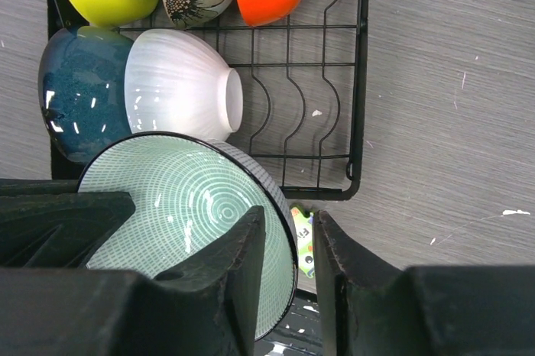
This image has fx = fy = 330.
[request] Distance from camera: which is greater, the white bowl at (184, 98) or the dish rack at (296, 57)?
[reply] the dish rack
